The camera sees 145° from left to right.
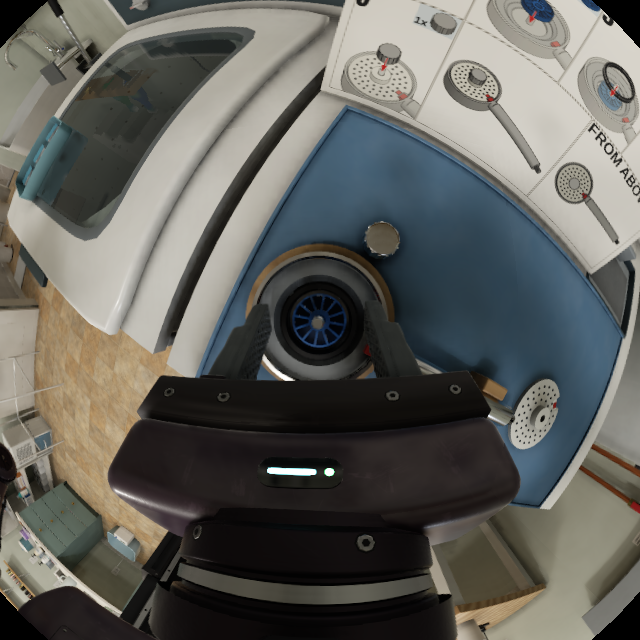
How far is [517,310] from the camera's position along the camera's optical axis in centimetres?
20.4

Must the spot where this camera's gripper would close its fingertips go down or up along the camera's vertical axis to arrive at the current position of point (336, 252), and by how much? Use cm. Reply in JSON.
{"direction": "up", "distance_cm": 5.0}

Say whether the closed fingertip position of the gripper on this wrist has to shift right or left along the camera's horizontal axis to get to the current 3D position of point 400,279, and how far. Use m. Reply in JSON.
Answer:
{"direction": "right", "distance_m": 0.071}

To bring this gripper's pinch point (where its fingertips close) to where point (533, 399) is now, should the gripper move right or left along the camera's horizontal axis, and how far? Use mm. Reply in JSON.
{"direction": "right", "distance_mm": 240}

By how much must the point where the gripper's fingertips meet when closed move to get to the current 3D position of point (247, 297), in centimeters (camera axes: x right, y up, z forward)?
(-6.0, 1.6, 4.6)

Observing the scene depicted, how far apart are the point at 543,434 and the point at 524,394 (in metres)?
0.084

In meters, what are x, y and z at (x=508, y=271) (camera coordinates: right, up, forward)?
(0.190, 0.049, 0.202)

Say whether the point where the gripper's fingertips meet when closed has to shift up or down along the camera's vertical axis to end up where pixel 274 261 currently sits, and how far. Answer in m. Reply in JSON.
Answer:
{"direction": "up", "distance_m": 0.044}

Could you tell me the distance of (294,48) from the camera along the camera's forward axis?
0.618 ft

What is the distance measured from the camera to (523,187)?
18.8 cm

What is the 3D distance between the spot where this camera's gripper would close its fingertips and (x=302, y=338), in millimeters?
34

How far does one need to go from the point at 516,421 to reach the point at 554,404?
0.229ft

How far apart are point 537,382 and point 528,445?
8.4 centimetres

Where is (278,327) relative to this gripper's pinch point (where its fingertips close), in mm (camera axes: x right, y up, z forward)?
(-29, -9, 26)

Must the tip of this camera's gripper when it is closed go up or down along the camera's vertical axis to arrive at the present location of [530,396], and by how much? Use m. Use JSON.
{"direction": "down", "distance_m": 0.087}

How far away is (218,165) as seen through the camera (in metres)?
0.213

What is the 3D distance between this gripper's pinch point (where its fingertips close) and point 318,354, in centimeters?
3.8

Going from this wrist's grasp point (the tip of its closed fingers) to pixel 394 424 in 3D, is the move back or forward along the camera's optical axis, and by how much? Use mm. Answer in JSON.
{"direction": "back", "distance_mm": 104}

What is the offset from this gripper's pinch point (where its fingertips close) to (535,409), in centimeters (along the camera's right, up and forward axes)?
(24.7, -10.5, 3.7)

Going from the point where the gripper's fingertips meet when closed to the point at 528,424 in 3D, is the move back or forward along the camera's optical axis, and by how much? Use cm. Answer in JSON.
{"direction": "forward", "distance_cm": 4.0}
